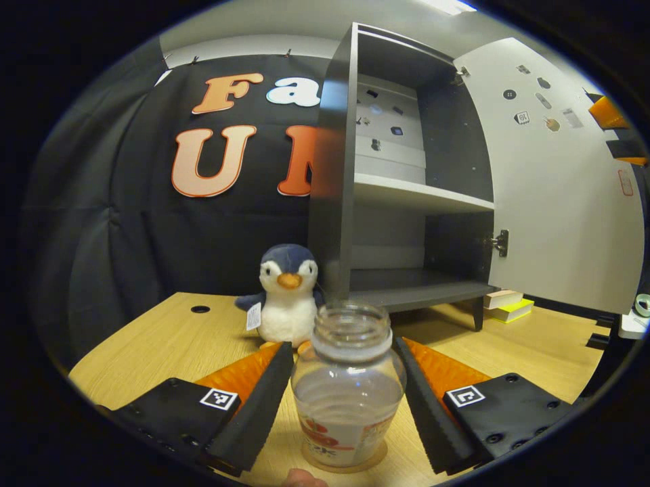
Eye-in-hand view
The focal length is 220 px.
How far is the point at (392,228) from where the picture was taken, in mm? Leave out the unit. 582
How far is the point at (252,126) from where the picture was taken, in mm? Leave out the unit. 654
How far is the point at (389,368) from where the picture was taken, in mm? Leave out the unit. 89
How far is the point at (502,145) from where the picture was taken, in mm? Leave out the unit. 310
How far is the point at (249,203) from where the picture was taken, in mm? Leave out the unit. 665
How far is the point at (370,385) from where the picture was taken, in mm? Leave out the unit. 80
